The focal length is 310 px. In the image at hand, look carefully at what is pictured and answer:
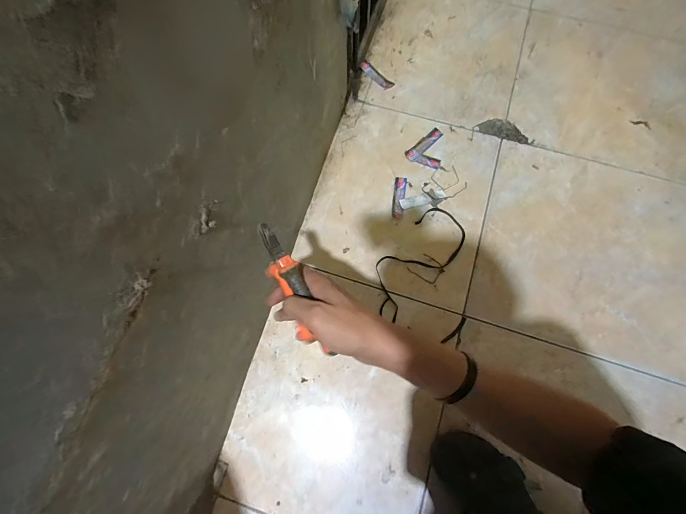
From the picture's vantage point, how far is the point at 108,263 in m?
0.200

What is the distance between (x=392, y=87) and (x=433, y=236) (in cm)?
36.9

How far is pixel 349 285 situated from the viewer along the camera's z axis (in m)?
0.594

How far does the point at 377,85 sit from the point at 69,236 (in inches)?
28.02

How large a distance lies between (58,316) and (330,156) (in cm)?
57.9

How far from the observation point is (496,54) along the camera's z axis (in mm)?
747

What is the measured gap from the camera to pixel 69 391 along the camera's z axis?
0.195 meters

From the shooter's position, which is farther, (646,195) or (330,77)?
(646,195)

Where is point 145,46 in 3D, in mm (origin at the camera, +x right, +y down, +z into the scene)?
(-115, -122, 182)

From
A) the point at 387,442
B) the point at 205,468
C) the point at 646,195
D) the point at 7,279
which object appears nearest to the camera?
the point at 7,279

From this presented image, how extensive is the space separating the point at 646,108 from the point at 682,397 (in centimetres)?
60.6

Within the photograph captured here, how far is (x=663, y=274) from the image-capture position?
585mm

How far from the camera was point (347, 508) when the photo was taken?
49.6 centimetres

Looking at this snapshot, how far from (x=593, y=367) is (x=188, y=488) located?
2.202ft

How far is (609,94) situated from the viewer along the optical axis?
0.715 meters

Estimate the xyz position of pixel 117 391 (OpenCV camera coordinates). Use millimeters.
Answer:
(-174, 104, 243)

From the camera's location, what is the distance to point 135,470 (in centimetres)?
30.0

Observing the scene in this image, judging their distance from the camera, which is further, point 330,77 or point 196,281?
point 330,77

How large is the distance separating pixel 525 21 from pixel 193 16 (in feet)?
2.959

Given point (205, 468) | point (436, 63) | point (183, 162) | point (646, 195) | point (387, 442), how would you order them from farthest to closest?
point (436, 63)
point (646, 195)
point (387, 442)
point (205, 468)
point (183, 162)

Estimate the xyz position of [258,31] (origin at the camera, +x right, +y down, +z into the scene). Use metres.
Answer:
(-0.074, -0.198, 0.275)

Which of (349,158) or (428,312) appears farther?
(349,158)

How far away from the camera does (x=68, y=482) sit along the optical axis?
21.6 cm
